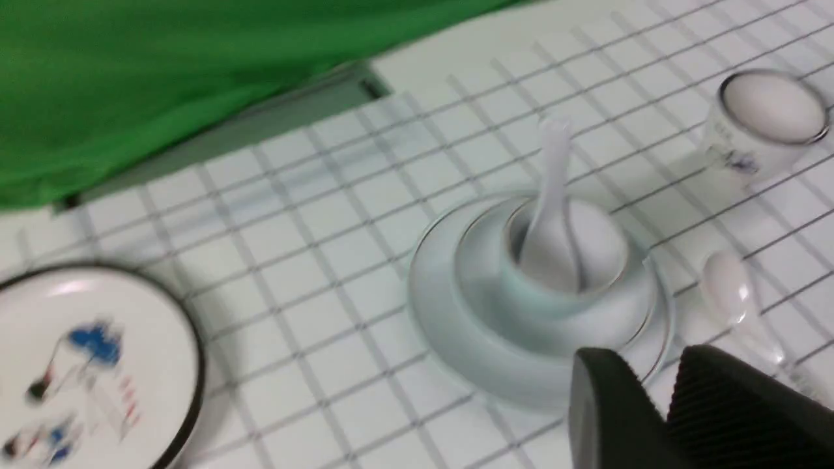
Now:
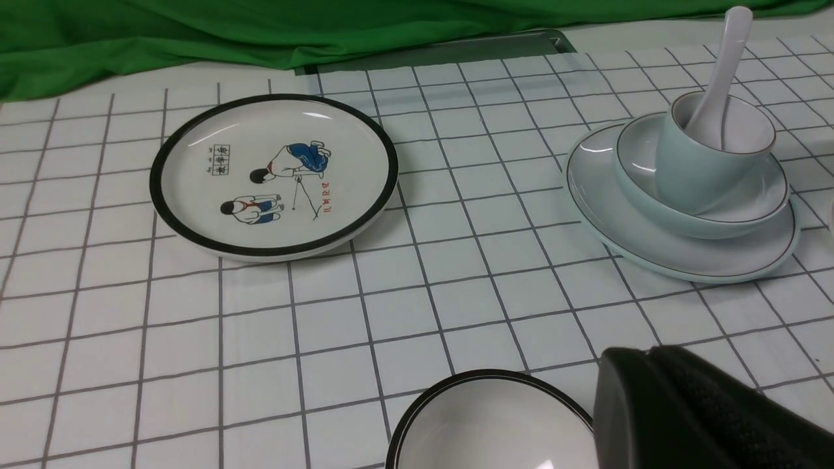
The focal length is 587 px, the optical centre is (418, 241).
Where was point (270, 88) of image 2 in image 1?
[25, 247]
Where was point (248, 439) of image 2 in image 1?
out of view
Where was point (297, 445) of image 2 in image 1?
out of view
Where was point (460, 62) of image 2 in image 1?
[259, 141]
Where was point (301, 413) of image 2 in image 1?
out of view
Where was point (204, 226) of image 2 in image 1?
out of view
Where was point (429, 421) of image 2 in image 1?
out of view
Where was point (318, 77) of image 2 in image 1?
[83, 212]
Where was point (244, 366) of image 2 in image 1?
out of view
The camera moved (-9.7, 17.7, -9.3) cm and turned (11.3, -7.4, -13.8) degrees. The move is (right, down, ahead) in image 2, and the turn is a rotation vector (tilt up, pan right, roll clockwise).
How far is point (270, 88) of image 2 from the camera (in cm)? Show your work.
Same point in image 1: (25, 247)
Lens distortion: small
Corrected for the turn = (25, 247) rotated by (-11.3, 7.4, 13.8) degrees = (120, 279)
Shift in y = 279 − 88 = 191 px
Pixels from centre = 279 − 241 = 38 px
Depth = (focal length × move down − pixels from centre × move ahead) ÷ shift = (587 × 17.7 − 38 × (-9.3)) ÷ 191 = (10389.9 − (-353.4)) ÷ 191 = 10743.3 ÷ 191 = 56.2 cm
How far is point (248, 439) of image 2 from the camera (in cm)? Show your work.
Same point in image 1: out of view, so can't triangulate
Depth by eye ≈ 34.0 cm
